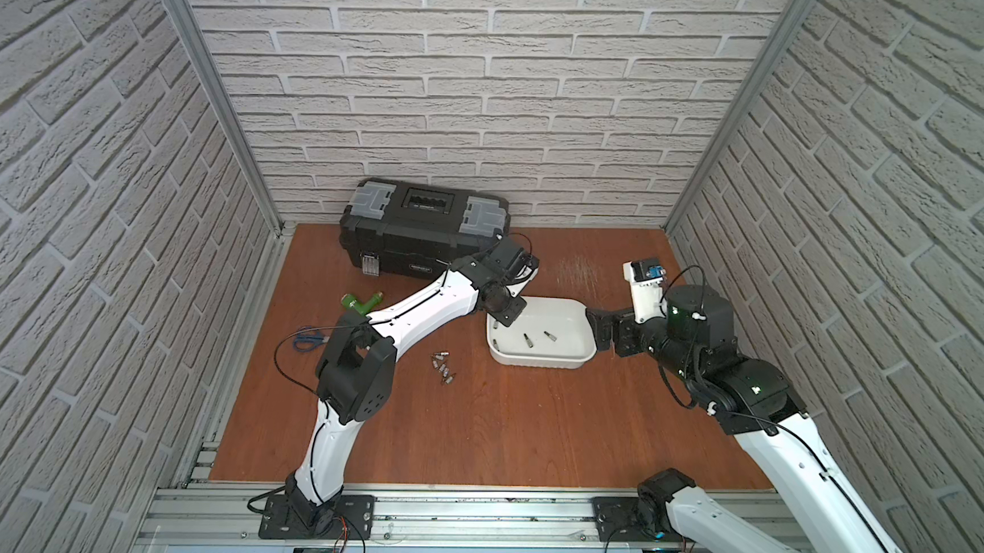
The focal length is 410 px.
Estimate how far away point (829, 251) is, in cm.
73.4
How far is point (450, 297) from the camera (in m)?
0.613
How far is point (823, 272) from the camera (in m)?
0.746
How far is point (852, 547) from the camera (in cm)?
38.7
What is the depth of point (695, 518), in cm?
60.2
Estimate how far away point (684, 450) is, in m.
0.840
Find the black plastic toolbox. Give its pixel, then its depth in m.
(430, 227), 0.982 m
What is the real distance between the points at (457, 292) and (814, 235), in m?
0.687
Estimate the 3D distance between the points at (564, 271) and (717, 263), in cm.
37.8
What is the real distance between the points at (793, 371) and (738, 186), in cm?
43.0
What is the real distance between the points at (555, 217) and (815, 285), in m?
0.632
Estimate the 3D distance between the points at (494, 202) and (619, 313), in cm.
50.1
